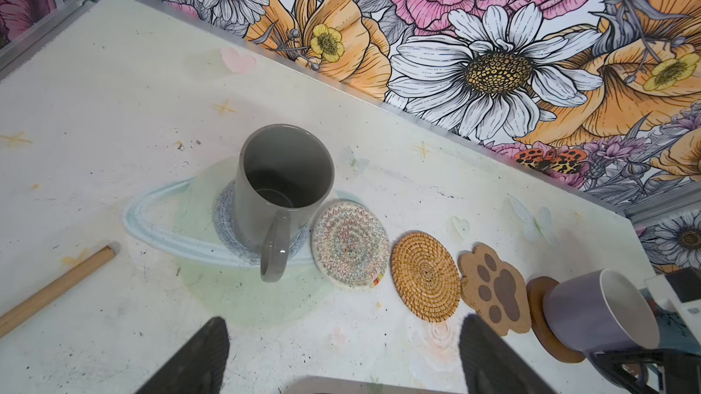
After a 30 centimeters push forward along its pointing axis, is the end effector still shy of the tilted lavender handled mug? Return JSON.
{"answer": false}

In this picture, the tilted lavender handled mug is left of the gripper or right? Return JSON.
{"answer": "right"}

